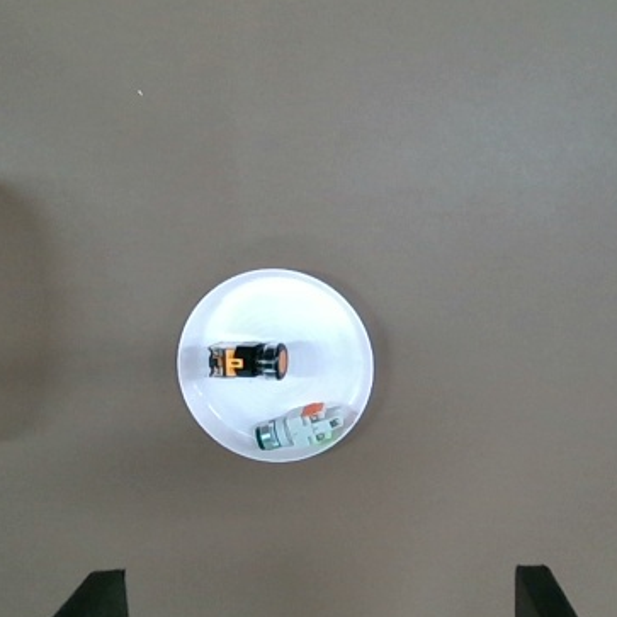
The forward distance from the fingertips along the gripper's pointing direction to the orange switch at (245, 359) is 43.1 cm.
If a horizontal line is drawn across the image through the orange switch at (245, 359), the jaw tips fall below it.
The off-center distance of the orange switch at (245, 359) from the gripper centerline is 9.1 cm left.
